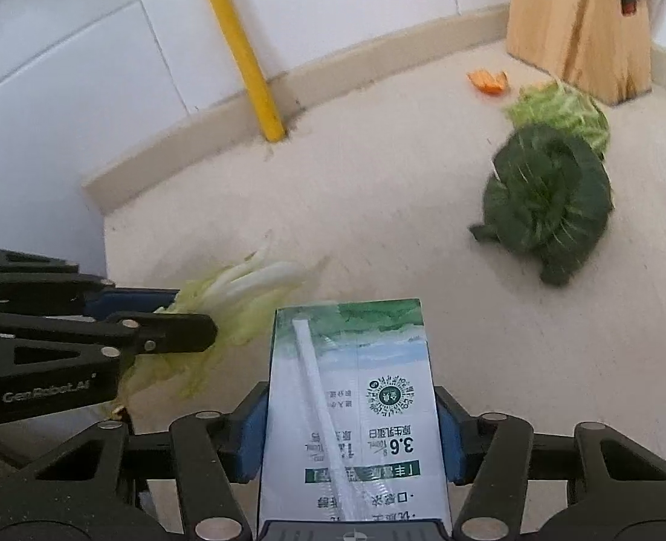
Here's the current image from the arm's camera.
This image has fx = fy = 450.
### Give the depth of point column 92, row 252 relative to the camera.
43.2 cm

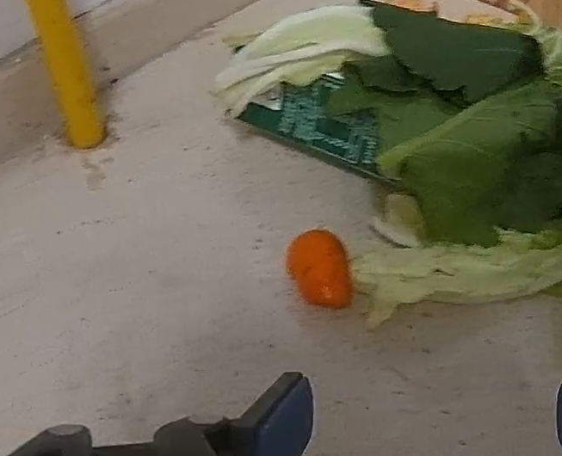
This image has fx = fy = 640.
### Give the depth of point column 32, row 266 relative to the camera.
24.9 cm

